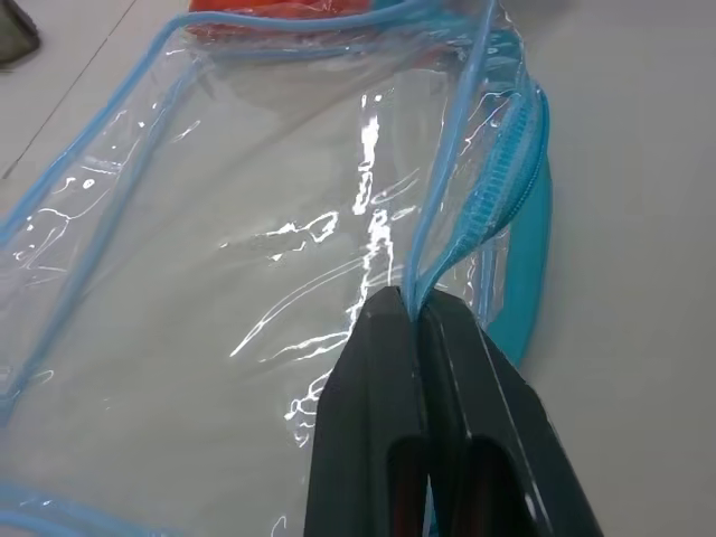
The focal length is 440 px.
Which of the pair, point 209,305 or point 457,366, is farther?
point 209,305

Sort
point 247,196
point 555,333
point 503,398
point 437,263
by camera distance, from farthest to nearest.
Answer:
point 247,196 → point 555,333 → point 437,263 → point 503,398

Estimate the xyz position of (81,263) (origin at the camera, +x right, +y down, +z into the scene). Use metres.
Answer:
(-0.126, -0.003, 0.200)

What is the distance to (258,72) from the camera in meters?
0.231

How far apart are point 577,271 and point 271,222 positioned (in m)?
0.115

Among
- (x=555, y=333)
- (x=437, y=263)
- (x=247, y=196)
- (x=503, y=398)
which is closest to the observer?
(x=503, y=398)

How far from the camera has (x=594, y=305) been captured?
5.56 inches

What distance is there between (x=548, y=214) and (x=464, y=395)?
0.368 ft

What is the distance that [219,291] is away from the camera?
0.169 metres

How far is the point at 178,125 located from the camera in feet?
0.773

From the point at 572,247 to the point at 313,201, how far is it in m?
0.097

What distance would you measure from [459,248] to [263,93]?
0.169 meters

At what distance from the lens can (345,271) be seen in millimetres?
155

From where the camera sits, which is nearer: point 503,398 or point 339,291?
point 503,398

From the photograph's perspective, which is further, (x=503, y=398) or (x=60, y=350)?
(x=60, y=350)

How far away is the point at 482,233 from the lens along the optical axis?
93 mm

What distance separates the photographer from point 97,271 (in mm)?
195

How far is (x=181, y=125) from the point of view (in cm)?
23.5

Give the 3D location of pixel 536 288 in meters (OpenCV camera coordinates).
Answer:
(0.057, 0.006, 0.142)

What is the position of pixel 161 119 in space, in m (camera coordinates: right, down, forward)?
(-0.109, -0.084, 0.244)

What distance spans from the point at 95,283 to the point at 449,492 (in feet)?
0.599

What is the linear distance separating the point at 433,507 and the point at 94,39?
434mm

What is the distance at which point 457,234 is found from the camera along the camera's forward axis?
9.3 cm
